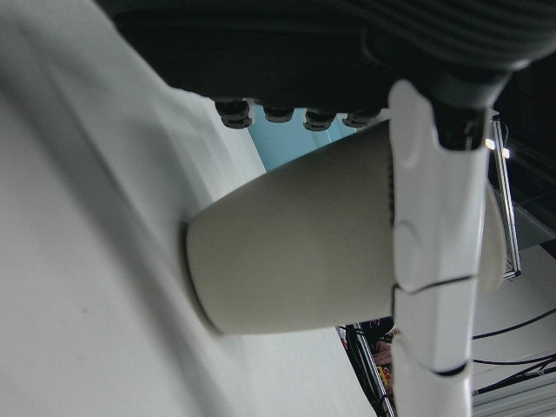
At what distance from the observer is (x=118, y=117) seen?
14.7 cm

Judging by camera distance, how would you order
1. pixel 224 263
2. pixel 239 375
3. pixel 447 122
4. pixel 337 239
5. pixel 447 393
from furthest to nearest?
1. pixel 239 375
2. pixel 224 263
3. pixel 337 239
4. pixel 447 393
5. pixel 447 122

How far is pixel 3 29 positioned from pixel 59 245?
5.8 cm

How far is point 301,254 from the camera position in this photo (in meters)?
0.12

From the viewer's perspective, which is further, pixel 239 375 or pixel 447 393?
pixel 239 375

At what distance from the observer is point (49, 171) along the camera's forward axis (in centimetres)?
9.9

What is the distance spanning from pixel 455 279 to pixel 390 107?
38 mm

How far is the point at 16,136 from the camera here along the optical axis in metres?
0.09

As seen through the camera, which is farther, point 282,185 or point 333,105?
point 282,185

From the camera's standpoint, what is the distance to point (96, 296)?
0.10 metres

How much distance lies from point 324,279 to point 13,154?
89 millimetres

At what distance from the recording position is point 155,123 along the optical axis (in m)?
0.18

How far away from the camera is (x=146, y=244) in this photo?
0.13m

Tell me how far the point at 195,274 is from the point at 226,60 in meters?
0.09

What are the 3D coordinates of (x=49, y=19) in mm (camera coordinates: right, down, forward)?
(-71, -58, 124)

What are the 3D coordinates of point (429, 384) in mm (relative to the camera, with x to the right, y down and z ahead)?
(36, 42, 96)

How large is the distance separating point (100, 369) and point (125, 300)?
0.074ft

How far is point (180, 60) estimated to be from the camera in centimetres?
8.4

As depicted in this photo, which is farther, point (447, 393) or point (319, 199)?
point (319, 199)

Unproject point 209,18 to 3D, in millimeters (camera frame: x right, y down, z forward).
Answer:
(-13, -35, 75)

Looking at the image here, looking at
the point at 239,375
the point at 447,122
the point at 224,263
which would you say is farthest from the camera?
the point at 239,375

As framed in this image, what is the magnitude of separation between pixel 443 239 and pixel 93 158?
99mm

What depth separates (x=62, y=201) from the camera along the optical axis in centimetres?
10.0
